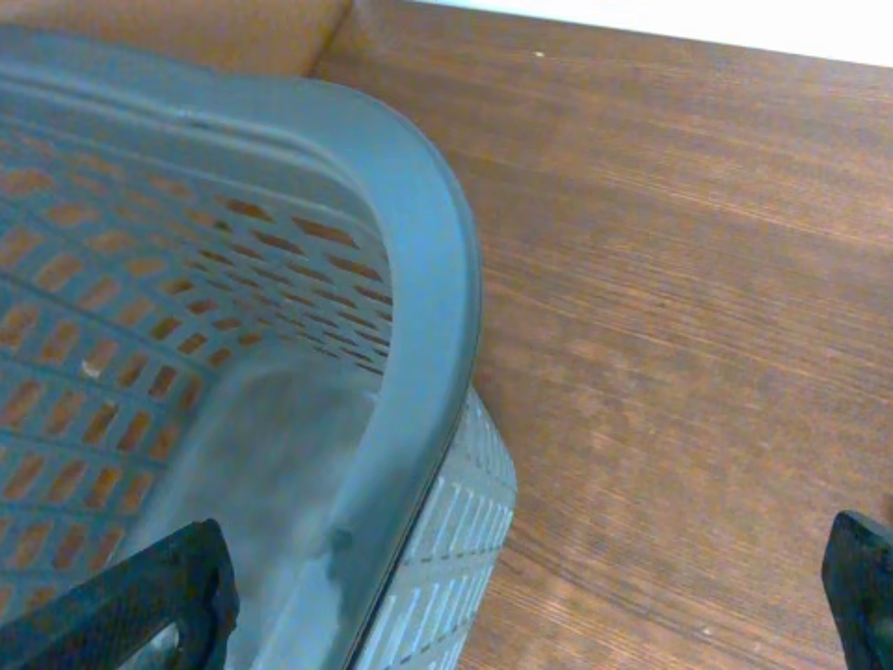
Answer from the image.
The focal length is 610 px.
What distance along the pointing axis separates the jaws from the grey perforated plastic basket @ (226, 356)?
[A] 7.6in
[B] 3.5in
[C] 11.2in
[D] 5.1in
C

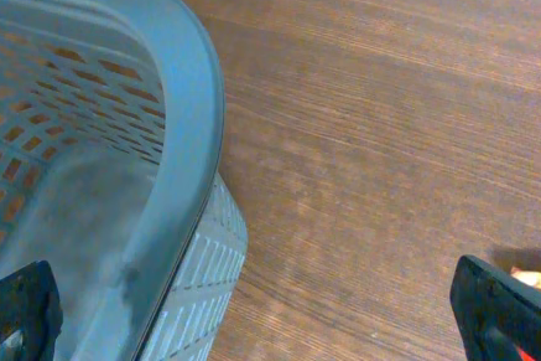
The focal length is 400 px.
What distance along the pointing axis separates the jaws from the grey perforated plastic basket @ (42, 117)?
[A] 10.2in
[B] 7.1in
A

